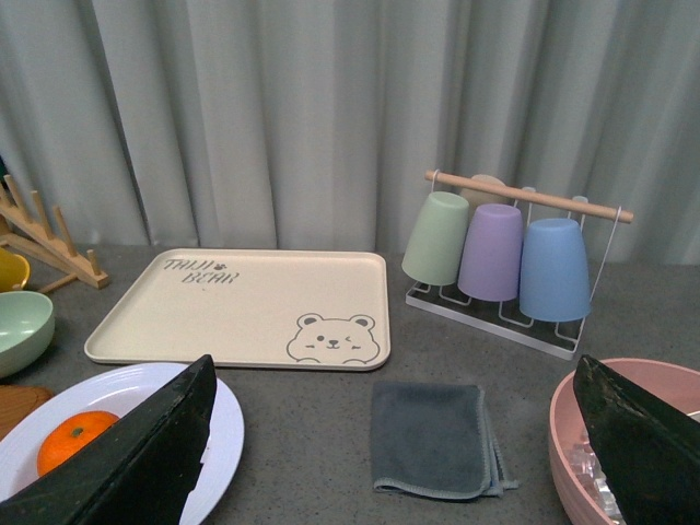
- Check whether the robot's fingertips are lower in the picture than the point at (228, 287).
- Yes
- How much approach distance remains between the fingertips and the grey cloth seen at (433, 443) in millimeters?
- 204 millimetres
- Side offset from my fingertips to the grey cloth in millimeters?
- Right 72 millimetres
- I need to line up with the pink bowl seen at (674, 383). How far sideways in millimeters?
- Right 283 millimetres
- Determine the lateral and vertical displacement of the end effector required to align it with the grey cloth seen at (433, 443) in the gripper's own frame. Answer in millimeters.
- Right 72 millimetres, then down 290 millimetres
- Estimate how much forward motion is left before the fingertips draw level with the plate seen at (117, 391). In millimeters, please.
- 249 millimetres
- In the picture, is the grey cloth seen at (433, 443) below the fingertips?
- Yes
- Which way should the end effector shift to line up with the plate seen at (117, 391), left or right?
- Left
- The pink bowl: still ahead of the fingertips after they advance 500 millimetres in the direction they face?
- No
